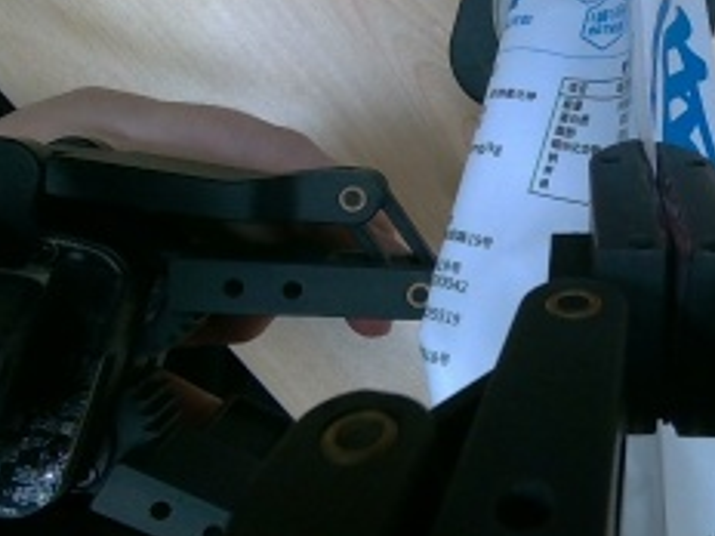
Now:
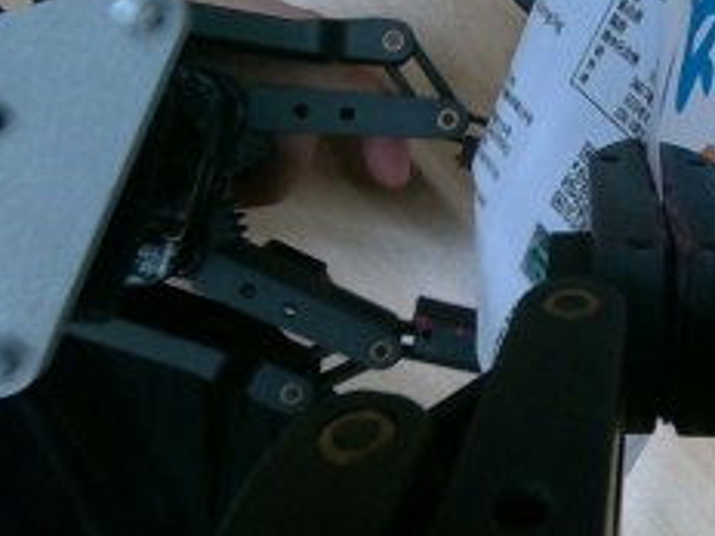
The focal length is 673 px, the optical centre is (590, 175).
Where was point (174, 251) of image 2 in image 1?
moved
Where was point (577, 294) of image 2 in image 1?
on the gripper
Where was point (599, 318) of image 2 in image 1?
on the gripper
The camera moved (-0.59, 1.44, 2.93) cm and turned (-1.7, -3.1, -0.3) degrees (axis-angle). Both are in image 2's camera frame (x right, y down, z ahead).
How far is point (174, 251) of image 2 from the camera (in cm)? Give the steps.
Match in image 1: it moved, so can't triangulate
Depth by eye ≈ 14.3 cm
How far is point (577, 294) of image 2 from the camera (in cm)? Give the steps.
Match in image 1: it moves with the camera, so can't triangulate
Depth by eye ≈ 7.4 cm
